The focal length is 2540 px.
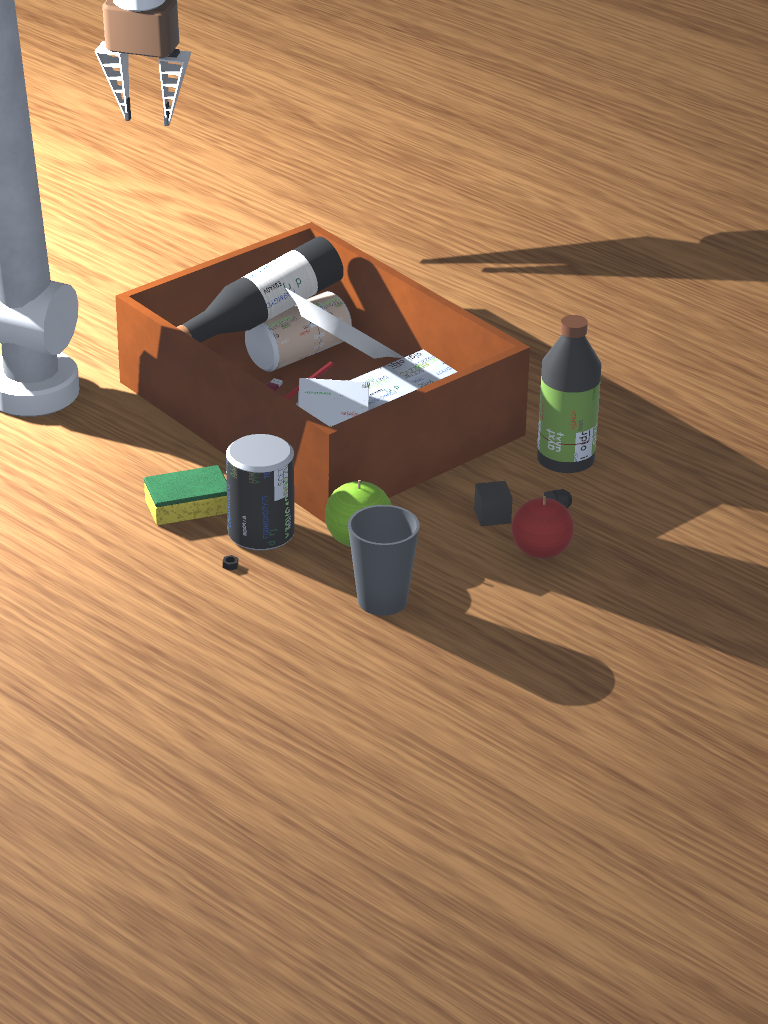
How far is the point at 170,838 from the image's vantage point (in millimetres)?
2390

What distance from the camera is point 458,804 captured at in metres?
2.437

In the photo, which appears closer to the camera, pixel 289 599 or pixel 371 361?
pixel 289 599

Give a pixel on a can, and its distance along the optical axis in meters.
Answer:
[294, 334], 3.073 meters

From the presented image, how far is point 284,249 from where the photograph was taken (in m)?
3.149

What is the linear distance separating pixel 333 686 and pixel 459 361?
58.0 cm

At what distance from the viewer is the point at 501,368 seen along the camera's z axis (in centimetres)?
290.7

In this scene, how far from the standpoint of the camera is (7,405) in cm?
300.3

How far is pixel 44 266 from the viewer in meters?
2.937

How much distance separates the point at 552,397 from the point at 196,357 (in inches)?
16.22

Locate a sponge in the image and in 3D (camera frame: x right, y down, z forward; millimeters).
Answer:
(186, 495), at (-220, -18, 2819)

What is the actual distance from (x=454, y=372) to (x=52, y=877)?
89.7cm

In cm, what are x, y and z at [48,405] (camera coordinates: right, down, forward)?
(-39.8, -12.6, 300.4)

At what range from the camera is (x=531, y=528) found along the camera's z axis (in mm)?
2744

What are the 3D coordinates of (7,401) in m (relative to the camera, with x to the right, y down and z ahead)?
(-0.445, -0.131, 3.000)

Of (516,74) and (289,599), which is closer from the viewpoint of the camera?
(289,599)

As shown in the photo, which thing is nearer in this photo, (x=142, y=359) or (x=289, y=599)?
(x=289, y=599)

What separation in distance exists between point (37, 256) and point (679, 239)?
3.074ft

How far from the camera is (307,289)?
10.042 feet
